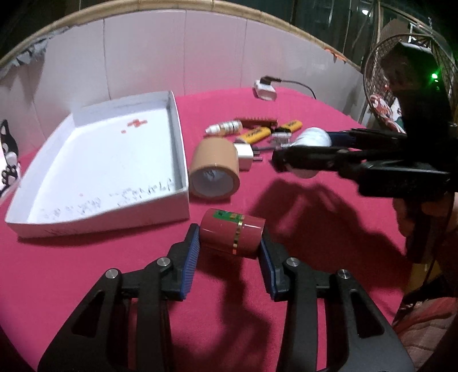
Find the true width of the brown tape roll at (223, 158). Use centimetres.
Roughly 4.5 centimetres.

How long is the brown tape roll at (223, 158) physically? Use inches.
Maybe 2.5 inches.

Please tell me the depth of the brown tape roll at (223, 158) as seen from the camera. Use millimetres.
Close to 161 millimetres.

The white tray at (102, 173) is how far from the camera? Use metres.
The depth is 0.191 metres.

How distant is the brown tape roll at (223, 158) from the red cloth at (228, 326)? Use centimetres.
Close to 14.2 centimetres.

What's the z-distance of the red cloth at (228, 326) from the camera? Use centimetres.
Close to 10.0 centimetres.

